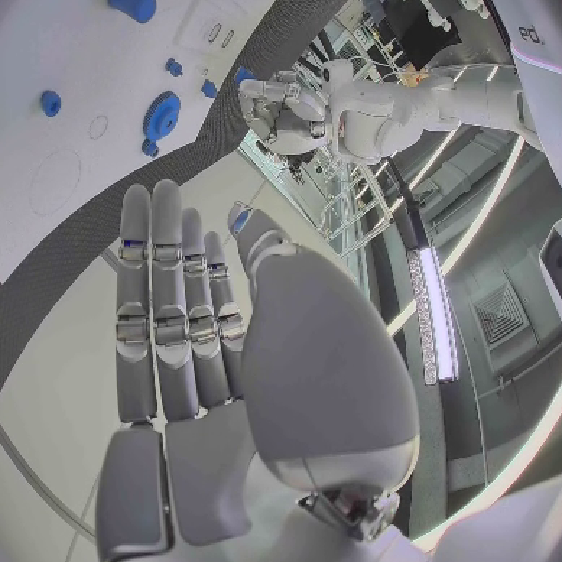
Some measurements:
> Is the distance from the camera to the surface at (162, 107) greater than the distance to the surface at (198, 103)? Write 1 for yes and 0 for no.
0
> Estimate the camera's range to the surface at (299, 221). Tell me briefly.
Approximately 142.4 cm.
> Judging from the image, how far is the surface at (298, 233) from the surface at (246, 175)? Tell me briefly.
50.8 cm or so.
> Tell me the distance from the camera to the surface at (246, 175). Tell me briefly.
Somewhere near 131.7 cm.
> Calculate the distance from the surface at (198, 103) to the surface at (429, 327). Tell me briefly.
That's roughly 76.4 cm.
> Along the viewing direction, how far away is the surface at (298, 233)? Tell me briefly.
I'd estimate 141.7 cm.
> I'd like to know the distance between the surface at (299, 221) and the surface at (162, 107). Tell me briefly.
Estimated: 128.2 cm.
